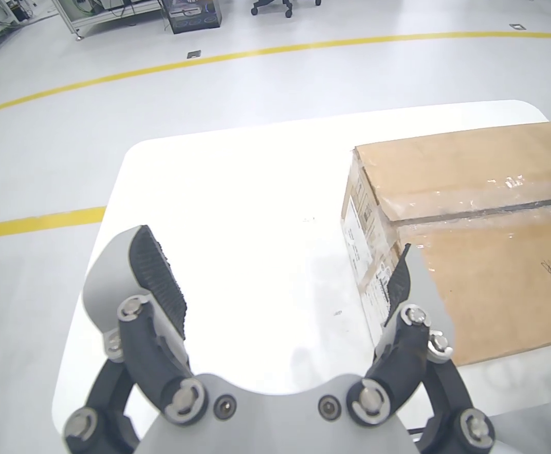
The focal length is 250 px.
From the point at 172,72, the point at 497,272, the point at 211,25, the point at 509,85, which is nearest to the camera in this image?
the point at 497,272

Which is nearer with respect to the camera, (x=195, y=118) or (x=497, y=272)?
(x=497, y=272)

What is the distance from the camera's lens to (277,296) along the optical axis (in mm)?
379

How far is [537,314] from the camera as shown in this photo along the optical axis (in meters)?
0.186

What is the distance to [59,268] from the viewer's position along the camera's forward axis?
45.20 inches

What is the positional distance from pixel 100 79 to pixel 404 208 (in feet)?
8.638

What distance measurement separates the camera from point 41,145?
1.638 metres

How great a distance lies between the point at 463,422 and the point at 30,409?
4.680 feet

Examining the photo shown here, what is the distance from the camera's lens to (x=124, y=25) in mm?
2487

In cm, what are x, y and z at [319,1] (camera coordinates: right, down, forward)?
(41.7, -216.1, 227.2)

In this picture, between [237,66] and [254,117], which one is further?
[237,66]

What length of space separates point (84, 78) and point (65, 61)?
0.541m

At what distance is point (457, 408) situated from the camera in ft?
0.220

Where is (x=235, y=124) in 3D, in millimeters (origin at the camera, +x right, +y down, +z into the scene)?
(-250, -637, 1533)

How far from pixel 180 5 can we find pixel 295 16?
1034 millimetres

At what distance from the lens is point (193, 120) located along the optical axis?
62.55 inches

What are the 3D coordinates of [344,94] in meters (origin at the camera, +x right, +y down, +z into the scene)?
(0.451, -0.867, 1.589)

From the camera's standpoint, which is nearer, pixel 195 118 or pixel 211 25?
pixel 195 118

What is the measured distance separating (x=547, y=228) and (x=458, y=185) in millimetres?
93

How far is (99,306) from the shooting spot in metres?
0.084

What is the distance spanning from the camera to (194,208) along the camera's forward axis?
48.3 cm

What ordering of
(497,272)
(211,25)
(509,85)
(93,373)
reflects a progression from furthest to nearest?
(211,25) > (509,85) > (93,373) > (497,272)

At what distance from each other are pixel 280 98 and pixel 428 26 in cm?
157.2
